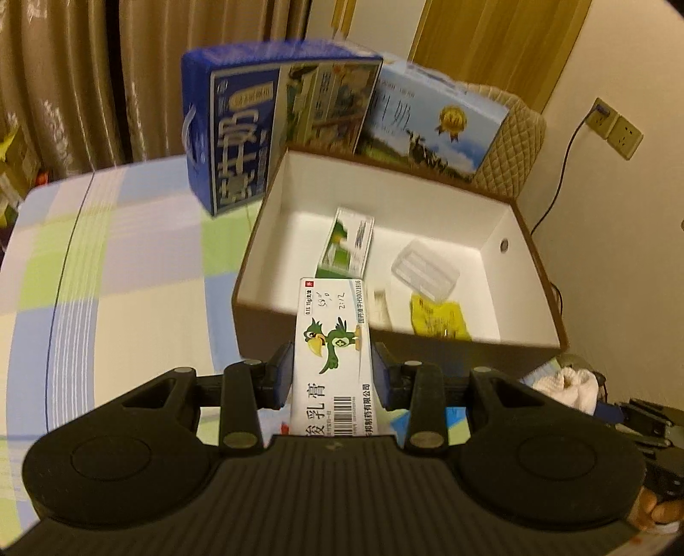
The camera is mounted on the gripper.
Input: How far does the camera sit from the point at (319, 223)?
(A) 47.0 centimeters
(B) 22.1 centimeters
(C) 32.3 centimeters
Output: (A)
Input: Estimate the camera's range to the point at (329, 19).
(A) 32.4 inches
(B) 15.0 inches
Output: (A)
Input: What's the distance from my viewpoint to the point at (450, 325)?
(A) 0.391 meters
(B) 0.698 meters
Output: (A)
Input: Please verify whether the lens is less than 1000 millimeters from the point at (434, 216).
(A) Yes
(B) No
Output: (A)
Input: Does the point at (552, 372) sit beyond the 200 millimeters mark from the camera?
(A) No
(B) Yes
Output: (B)
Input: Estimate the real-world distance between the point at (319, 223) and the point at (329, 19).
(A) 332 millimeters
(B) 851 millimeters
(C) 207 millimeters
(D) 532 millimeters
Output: (B)
